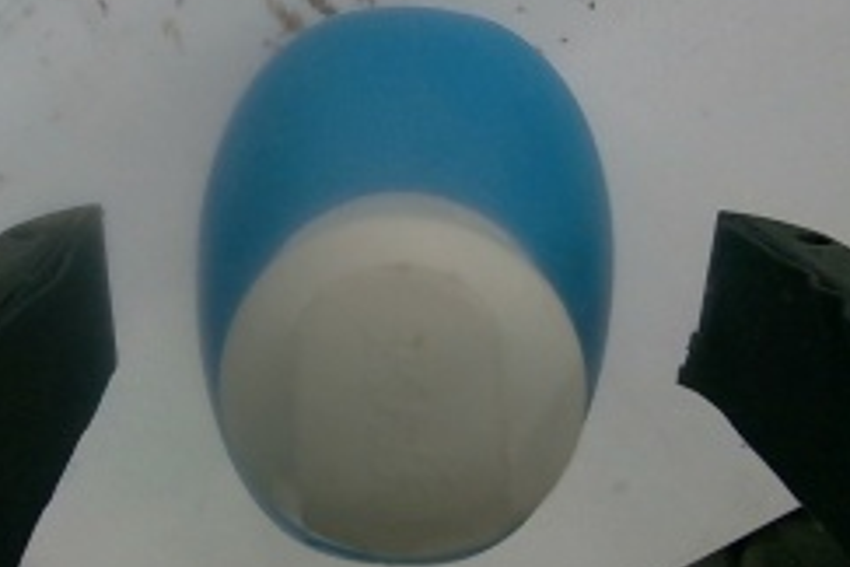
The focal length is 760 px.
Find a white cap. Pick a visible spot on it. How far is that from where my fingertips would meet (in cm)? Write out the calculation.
Where the fingertips would meet: at (390, 247), depth ~ 11.4 cm
White cap: at (404, 379), depth ~ 5.8 cm
Ahead = object depth - fingertip depth = 5.8 - 11.4 = -5.6 cm
Right of the fingertips ~ -0.4 cm
Down from the fingertips ~ 0.6 cm
Straight-line distance = sqrt(ahead**2 + right**2 + down**2) = sqrt((-5.6)**2 + (-0.4)**2 + 0.6**2) = 5.6 cm
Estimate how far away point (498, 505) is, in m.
0.07
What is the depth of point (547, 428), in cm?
6.4
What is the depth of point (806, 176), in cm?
24.3
